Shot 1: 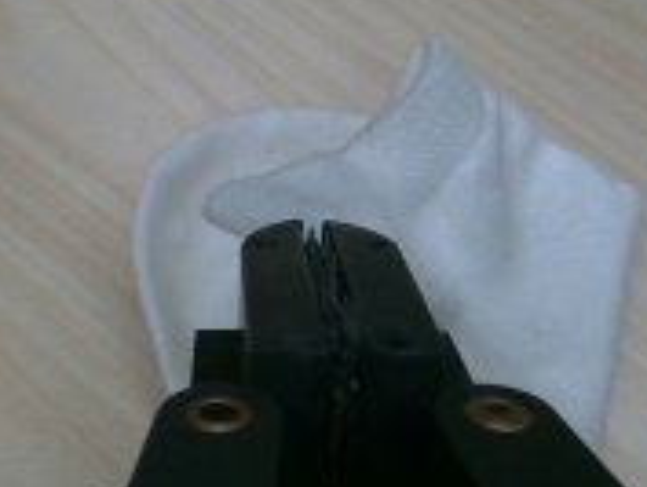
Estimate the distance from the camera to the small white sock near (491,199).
16.2 centimeters

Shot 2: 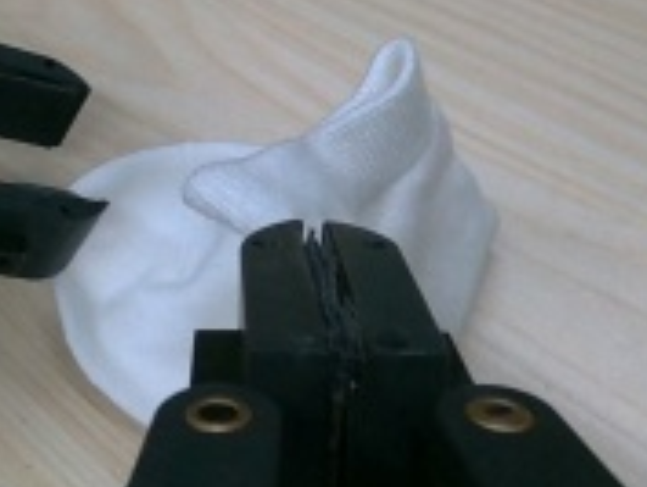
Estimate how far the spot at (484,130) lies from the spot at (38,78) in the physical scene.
11.8 centimeters

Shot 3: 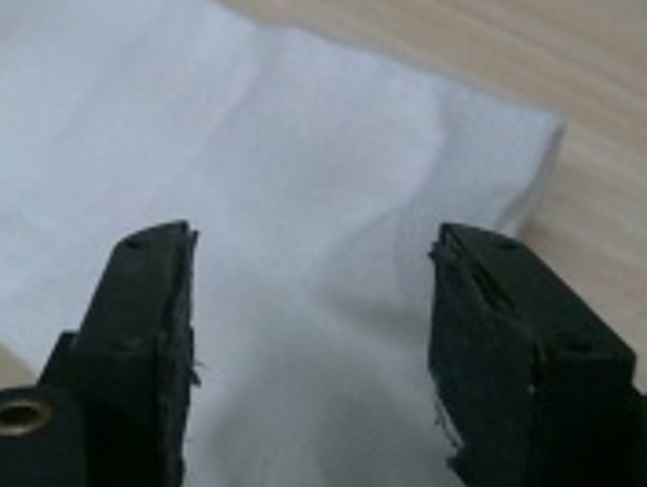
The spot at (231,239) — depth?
12.8 centimeters

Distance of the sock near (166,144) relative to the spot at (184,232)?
6.2 centimeters

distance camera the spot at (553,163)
14.3 centimeters

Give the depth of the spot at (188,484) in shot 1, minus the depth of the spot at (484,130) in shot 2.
-16.0 centimeters

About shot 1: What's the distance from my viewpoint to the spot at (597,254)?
16.8 centimeters

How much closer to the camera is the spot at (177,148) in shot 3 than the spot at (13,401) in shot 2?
4.6 centimeters

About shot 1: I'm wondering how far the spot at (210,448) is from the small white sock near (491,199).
11.0 centimeters

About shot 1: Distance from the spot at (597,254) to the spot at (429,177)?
4.0 centimeters

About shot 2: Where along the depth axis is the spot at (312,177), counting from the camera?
14.5 centimeters

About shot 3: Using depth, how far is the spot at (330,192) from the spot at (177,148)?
3.4 centimeters

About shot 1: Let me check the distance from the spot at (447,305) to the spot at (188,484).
10.4 centimeters

